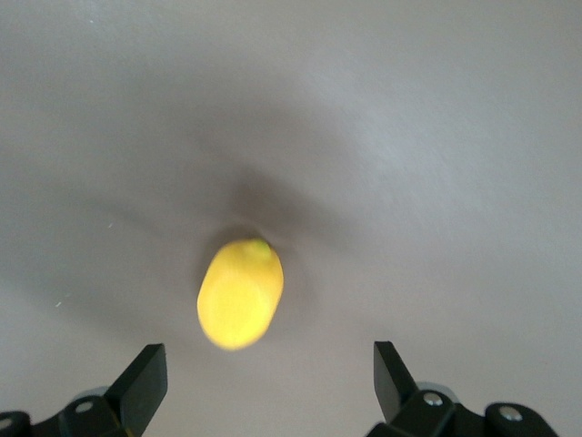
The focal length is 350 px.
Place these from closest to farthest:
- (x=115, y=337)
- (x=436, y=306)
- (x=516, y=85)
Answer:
(x=516, y=85)
(x=436, y=306)
(x=115, y=337)

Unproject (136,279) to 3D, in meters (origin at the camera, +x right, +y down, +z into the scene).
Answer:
(-0.139, 0.052, 0.311)

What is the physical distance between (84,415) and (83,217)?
24.2cm

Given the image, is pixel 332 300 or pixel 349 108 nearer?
pixel 349 108

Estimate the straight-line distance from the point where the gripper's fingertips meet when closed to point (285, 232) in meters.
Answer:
0.134

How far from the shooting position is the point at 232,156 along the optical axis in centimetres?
27.6

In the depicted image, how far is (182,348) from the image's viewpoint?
32.6cm

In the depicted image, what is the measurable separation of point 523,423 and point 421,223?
7.80 inches

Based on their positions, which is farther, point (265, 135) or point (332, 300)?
point (332, 300)

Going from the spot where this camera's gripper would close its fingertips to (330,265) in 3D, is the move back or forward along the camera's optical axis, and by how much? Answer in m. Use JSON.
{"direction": "forward", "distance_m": 0.129}

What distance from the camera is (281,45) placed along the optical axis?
253mm

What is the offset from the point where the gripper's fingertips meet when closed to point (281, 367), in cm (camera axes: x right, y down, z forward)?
(0.0, 7.6, 15.8)

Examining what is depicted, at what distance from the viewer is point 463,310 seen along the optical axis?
294mm

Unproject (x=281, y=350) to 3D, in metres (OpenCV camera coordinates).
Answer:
(-0.011, 0.119, 0.318)

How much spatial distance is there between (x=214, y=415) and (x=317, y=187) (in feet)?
0.811

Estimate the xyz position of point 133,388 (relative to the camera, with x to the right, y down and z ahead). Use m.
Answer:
(-0.054, 0.057, 0.118)

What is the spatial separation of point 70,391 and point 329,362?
0.859 feet

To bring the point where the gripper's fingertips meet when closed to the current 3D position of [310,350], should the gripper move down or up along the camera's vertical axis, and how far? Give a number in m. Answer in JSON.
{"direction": "down", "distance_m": 0.057}

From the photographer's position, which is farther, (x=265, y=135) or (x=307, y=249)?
(x=307, y=249)

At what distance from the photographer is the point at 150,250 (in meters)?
0.303

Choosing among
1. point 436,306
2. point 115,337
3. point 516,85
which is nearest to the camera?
point 516,85

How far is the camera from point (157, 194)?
28.9 cm

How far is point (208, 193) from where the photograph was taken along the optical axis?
0.936 ft

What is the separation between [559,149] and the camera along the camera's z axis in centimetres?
25.5

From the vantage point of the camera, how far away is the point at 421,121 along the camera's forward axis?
258mm

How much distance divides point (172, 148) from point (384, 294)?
210 millimetres

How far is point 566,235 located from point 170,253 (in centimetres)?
32.0
